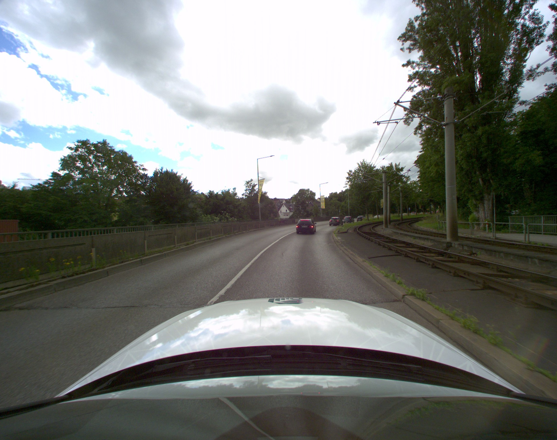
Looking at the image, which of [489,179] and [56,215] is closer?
[489,179]

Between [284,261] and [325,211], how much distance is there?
6959 centimetres

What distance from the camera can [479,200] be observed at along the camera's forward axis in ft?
61.5

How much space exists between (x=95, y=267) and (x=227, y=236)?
1049 centimetres

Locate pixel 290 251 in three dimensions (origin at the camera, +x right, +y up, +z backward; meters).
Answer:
(0.40, -1.52, -9.74)

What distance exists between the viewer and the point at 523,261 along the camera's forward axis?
585 cm

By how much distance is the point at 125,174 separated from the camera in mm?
24960

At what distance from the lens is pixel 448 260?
591 centimetres

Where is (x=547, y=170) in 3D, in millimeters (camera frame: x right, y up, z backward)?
(21400, 3847, -16797)

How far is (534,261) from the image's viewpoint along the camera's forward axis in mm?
5588

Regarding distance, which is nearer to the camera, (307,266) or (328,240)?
(307,266)

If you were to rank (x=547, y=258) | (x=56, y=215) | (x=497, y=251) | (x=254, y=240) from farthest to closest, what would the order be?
(x=56, y=215), (x=254, y=240), (x=497, y=251), (x=547, y=258)

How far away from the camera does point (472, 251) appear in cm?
776

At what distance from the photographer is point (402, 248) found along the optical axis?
8.77m

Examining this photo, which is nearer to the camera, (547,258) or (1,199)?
(547,258)

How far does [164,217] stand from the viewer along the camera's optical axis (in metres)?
25.5

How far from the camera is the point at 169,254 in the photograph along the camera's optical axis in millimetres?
8695

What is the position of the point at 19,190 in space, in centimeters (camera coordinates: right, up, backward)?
(-2773, 290, -2197)

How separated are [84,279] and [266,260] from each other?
4.91m

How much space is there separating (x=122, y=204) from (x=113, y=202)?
1.17m

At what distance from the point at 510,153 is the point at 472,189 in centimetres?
423

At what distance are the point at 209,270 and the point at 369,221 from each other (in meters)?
41.7

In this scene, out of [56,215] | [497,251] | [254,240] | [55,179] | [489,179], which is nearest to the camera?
[497,251]
